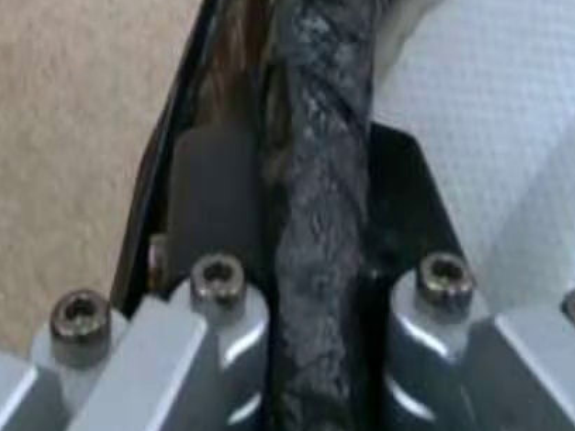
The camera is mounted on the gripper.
[INFO] the spot at pixel (31, 314) z-depth: 44.5 cm
[INFO] depth at the spot at pixel (189, 362): 7.9 cm
[INFO] range to the spot at pixel (89, 258): 47.7 cm
